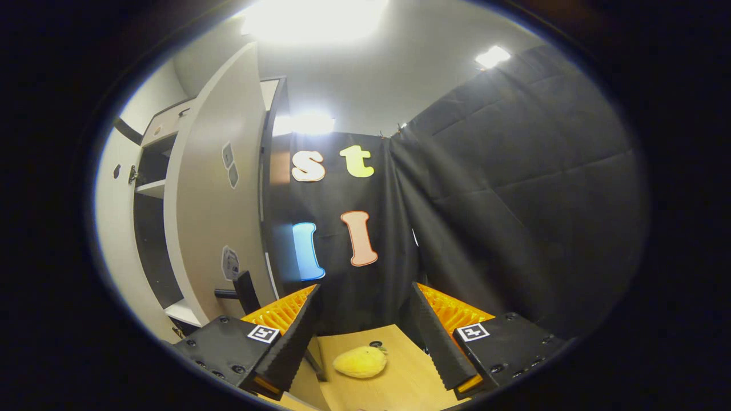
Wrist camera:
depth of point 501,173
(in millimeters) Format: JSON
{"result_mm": 528}
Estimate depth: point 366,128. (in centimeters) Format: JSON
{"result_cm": 147.7}
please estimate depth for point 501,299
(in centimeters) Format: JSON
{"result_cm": 47.2}
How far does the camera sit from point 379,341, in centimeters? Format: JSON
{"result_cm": 63.1}
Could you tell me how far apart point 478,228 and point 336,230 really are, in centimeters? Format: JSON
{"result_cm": 64.5}
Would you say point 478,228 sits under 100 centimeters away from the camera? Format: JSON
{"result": true}
